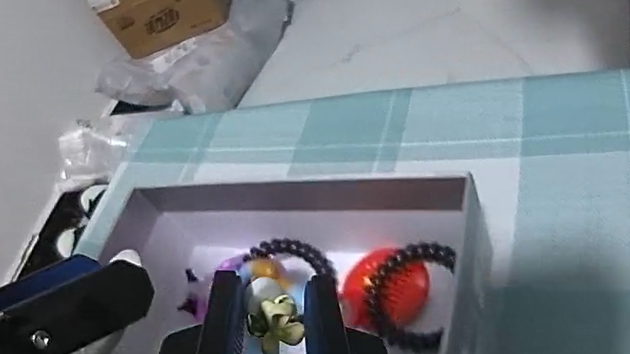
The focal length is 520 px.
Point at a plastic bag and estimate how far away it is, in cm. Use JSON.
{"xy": [212, 69], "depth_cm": 106.8}
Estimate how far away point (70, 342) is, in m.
0.123
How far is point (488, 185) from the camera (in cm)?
24.7
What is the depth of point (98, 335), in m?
0.130
